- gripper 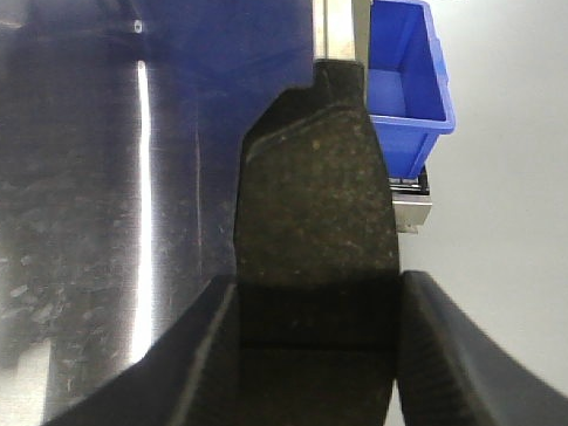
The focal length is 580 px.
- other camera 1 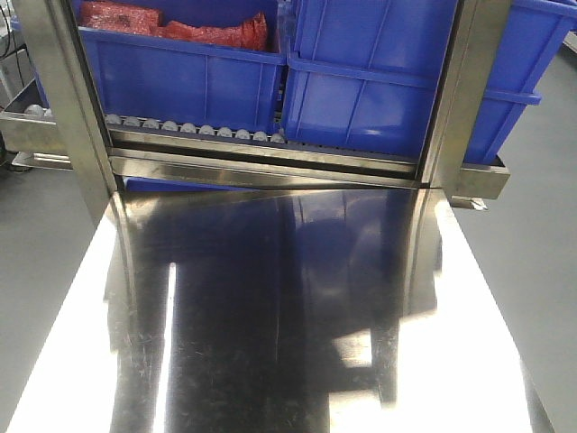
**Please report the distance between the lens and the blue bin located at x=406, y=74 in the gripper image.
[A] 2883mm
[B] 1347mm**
[B] 1347mm

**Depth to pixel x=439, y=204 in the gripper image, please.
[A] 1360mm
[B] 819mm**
[A] 1360mm

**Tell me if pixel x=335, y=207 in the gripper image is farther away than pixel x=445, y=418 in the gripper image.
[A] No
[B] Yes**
[B] Yes

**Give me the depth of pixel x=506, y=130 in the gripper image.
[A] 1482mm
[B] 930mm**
[A] 1482mm

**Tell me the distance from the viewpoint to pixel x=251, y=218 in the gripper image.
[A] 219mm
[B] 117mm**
[B] 117mm

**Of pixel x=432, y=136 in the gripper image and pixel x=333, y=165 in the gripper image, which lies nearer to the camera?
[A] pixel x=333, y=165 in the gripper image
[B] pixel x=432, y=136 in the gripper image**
[A] pixel x=333, y=165 in the gripper image

